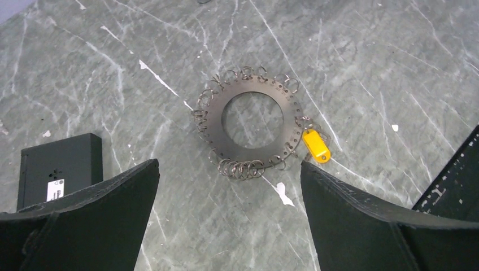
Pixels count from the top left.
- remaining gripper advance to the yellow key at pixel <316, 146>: 112 mm
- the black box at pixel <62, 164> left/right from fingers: left by 229 mm
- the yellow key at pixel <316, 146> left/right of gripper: right
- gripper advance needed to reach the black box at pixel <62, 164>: 91 mm
